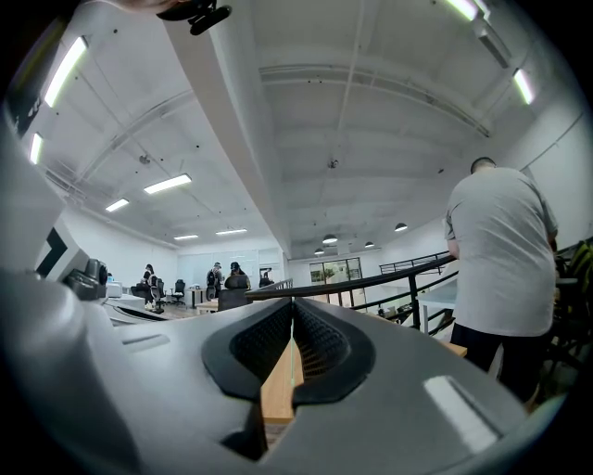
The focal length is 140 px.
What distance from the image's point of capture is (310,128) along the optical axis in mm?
2440

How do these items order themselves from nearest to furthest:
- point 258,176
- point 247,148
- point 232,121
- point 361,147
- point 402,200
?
point 232,121 < point 247,148 < point 258,176 < point 361,147 < point 402,200

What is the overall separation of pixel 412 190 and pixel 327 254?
497.4 cm

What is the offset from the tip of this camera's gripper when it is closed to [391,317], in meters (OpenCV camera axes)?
(0.919, 0.743, 0.961)

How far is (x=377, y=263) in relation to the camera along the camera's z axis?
6.831 m

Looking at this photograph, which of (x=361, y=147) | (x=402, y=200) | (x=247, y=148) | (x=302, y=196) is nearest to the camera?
(x=247, y=148)

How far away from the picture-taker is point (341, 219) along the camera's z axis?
267.34 inches

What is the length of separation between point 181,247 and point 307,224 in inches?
260.07

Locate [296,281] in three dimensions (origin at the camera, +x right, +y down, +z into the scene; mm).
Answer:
(13, 2377, 6823)

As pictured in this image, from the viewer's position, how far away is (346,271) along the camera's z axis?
6997 mm

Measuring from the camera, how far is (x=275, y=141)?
2.671m

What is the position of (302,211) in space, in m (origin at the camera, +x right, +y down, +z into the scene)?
(0.280, -0.960, 5.757)

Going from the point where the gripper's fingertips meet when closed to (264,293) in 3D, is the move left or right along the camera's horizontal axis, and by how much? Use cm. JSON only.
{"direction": "left", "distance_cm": 26.4}

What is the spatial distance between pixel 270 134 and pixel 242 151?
1726mm

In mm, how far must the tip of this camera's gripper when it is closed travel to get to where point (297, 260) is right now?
7231

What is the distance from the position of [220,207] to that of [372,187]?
5.619m

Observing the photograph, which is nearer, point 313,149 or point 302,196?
point 313,149

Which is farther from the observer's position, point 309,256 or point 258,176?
point 309,256

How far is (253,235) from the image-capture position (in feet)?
21.039

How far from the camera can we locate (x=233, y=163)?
1238mm

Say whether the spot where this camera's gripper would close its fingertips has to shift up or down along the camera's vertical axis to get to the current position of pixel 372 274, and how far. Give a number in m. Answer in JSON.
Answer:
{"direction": "down", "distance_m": 2.020}

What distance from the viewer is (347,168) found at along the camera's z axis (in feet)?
11.829

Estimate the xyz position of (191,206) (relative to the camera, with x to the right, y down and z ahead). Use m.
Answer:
(-3.898, -1.037, 4.487)

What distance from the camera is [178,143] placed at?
2156 mm

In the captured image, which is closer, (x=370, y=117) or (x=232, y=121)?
(x=232, y=121)

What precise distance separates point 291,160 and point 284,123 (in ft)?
3.216

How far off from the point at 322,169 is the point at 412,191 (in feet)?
14.132
